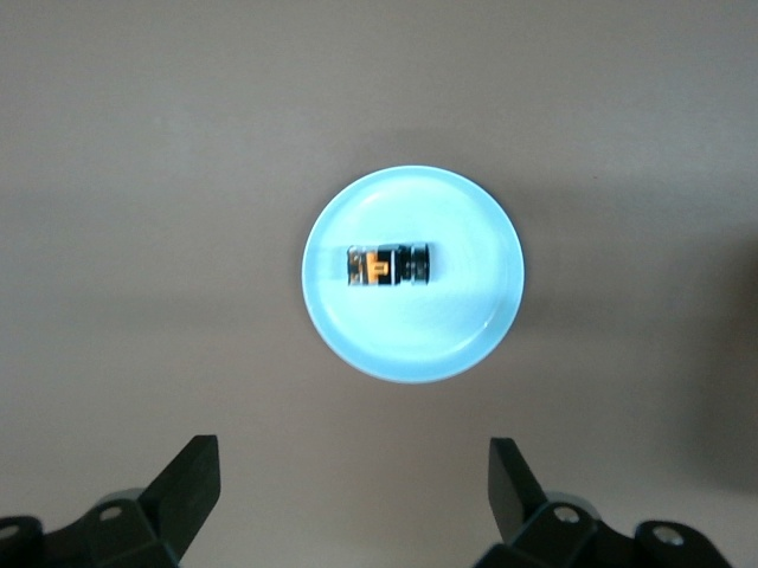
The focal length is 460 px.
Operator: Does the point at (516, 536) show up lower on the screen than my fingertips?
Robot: Yes
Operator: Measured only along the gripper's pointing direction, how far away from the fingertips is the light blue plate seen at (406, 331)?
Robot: 24.7 cm
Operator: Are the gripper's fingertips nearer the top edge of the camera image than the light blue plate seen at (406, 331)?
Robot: No
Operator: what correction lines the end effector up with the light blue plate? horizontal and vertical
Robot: Right 3.1 cm; up 0.2 cm
